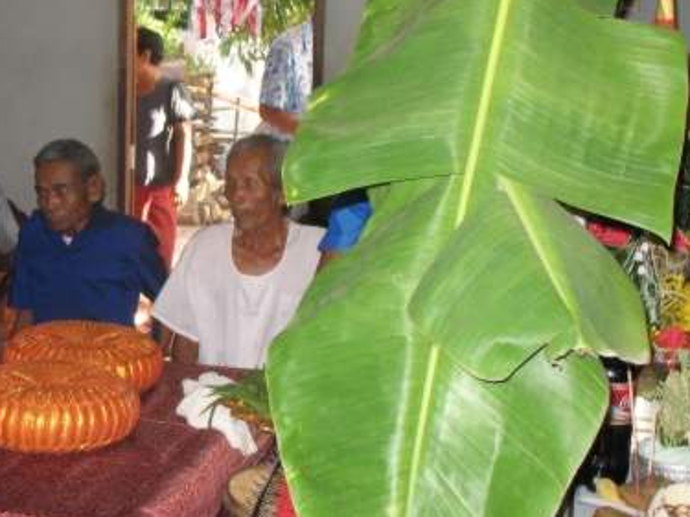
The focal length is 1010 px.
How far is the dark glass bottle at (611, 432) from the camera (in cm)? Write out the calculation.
Edge pixels: (616, 358), (592, 486)
True size ≈ 27.9 cm
Size in the image = √((616 - 592)² + (486 - 358)²) = 130 px
Distance from the camera = focal length × true size / size in the image = 1010 × 27.9 / 130 = 216.8 cm
